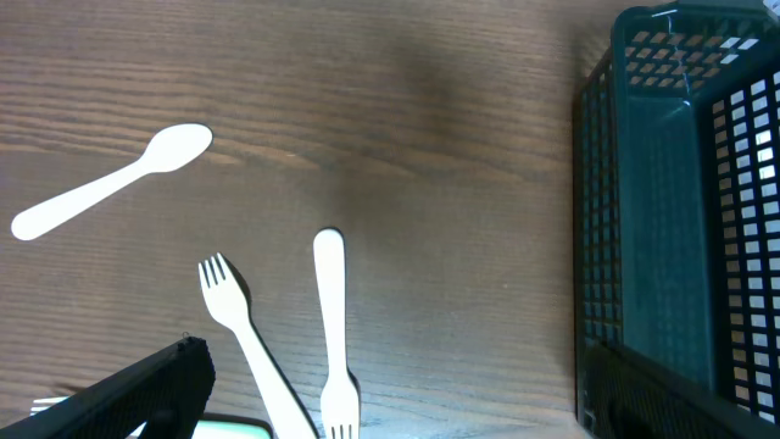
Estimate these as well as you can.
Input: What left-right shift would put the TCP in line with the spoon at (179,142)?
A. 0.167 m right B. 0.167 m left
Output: B. 0.167 m left
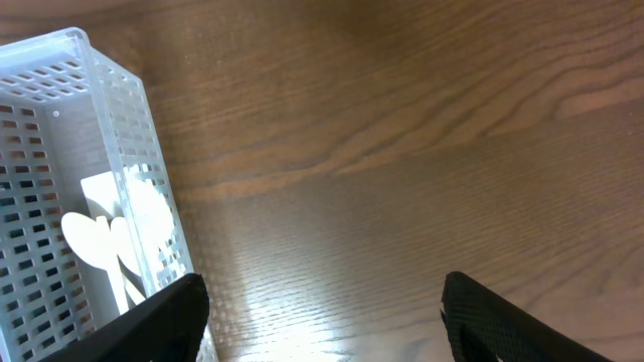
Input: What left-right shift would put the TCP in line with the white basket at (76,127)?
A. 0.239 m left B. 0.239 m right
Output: A. 0.239 m left
